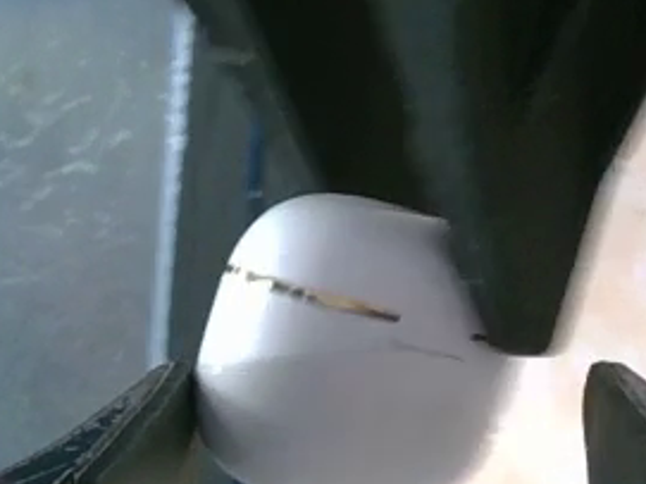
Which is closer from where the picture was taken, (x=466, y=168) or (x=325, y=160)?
(x=466, y=168)

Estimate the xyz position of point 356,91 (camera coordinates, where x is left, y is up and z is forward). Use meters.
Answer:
(-0.006, 0.024, 0.164)

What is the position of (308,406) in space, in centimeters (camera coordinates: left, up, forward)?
(0.2, -2.2, 13.9)

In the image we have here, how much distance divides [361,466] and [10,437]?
455mm

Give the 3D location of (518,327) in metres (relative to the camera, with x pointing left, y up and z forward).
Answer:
(-0.029, -0.013, 0.150)

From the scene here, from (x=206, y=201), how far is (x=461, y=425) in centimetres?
31.8

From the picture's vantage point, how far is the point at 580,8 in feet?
0.44

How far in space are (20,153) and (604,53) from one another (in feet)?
1.71

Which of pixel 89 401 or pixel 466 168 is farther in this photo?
pixel 89 401

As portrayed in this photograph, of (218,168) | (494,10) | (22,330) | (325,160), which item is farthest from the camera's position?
(22,330)

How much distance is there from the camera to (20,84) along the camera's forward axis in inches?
25.18

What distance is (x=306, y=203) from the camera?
147 mm

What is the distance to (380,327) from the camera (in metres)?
0.14

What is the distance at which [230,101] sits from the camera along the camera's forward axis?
45.8 cm

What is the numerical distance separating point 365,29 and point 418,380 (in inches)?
2.25

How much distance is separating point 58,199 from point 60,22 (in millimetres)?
113

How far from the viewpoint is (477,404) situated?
0.15 meters

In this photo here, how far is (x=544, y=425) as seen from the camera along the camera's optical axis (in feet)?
0.99

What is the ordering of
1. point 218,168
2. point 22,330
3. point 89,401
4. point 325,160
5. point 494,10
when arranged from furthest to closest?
point 22,330, point 89,401, point 218,168, point 325,160, point 494,10

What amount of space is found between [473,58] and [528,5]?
0.01 metres

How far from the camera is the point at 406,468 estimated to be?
148 mm

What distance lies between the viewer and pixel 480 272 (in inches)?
5.71

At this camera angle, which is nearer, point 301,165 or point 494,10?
point 494,10
